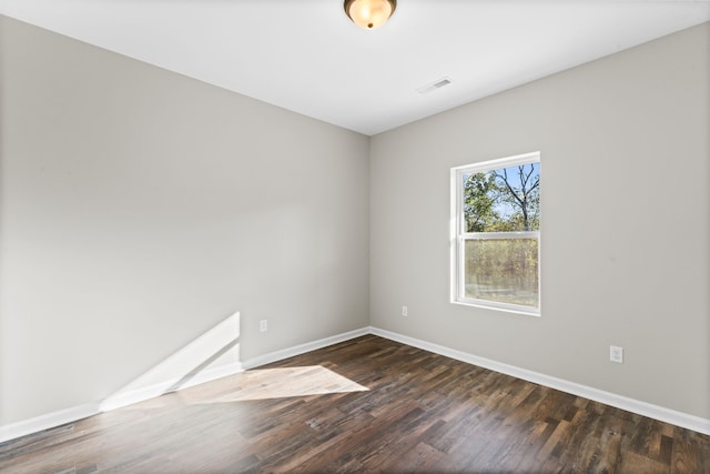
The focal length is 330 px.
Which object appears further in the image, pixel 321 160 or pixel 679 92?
pixel 321 160

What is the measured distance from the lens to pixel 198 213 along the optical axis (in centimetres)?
298

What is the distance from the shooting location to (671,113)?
2301 mm

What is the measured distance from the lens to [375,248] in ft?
14.7

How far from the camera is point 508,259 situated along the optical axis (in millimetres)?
3281

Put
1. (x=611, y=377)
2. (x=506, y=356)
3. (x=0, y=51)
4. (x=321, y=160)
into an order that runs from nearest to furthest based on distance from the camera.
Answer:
(x=0, y=51) < (x=611, y=377) < (x=506, y=356) < (x=321, y=160)

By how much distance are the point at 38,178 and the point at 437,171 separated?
349 centimetres

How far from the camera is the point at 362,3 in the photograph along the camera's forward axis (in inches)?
77.2

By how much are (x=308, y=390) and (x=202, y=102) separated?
2755mm

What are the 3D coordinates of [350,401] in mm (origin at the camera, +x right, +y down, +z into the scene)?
(-40, 1316, 2615)

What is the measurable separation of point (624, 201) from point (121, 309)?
3.97m

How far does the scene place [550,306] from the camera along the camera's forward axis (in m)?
2.88

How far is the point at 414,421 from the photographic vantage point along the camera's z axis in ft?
7.64

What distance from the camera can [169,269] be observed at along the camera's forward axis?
2.80 meters

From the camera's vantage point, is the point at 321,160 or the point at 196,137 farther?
the point at 321,160

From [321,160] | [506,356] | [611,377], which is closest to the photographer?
[611,377]

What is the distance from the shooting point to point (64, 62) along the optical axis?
2334mm

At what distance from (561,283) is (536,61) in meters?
1.86

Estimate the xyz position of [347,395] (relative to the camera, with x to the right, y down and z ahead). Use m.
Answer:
(-0.06, 1.32, 2.71)

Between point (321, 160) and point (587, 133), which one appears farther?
point (321, 160)

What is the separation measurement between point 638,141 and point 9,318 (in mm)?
4539

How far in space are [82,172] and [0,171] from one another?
412 mm

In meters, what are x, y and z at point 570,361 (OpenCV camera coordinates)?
(1.81, 1.04, 2.74)
